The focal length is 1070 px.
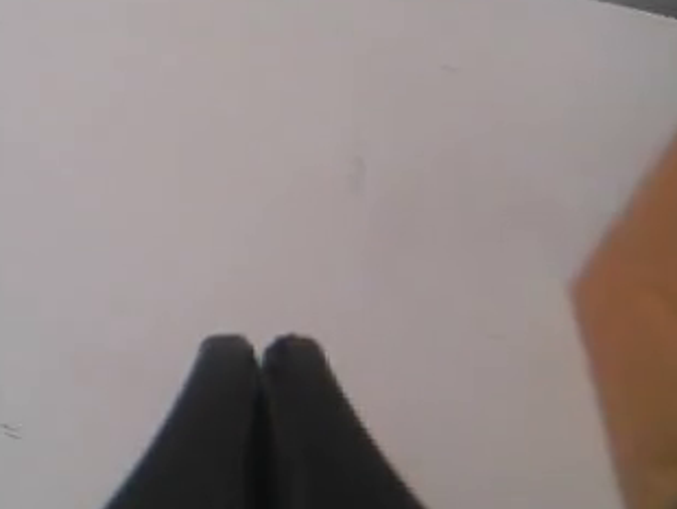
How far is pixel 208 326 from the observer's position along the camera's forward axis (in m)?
0.46

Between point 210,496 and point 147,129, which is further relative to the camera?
point 147,129

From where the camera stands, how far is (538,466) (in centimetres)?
45.4

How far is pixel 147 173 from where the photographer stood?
515mm

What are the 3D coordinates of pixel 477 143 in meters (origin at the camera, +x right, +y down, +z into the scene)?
(0.077, -0.063, 0.608)

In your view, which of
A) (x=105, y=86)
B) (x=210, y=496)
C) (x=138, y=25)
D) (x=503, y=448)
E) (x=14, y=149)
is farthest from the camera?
(x=138, y=25)

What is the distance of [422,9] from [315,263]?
271mm

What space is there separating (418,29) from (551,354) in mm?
266

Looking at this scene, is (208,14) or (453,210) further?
(208,14)

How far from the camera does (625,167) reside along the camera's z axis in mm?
629

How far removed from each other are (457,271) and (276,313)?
3.94 inches

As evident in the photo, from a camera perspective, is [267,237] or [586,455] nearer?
[586,455]

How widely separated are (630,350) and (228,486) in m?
0.39

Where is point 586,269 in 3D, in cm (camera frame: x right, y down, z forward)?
(11.2, 0.6, 50.7)

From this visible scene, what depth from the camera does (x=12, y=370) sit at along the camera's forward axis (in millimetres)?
412

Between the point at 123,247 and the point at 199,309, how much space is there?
4.7 centimetres

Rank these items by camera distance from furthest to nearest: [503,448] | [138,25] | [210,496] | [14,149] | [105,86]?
1. [138,25]
2. [105,86]
3. [14,149]
4. [503,448]
5. [210,496]

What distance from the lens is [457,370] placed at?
18.87 inches

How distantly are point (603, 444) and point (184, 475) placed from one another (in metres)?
0.41

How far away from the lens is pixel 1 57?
1.807 feet

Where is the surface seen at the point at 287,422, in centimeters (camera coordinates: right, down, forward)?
(-0.5, 1.5, 9.7)

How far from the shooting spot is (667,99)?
69.9cm

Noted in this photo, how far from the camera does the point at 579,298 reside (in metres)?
0.51
